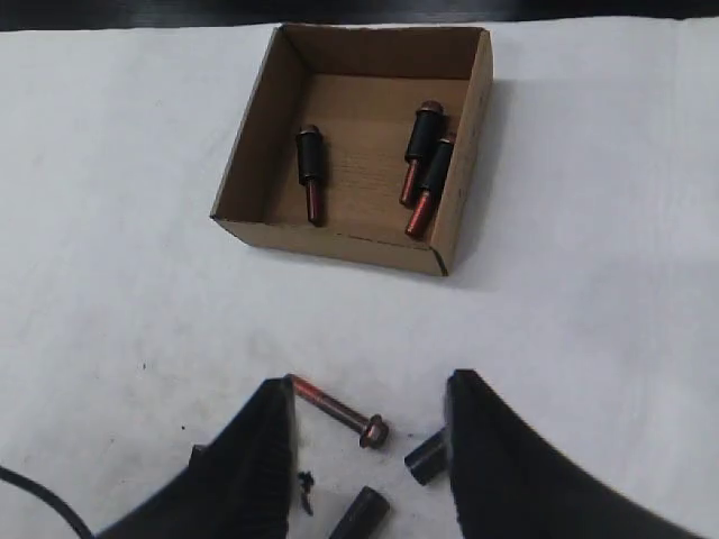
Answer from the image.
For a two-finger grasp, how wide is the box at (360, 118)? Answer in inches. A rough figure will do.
Approx. 6 inches.
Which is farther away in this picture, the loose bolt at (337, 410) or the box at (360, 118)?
The box.
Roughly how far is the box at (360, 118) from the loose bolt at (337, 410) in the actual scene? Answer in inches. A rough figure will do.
Approx. 8 inches.
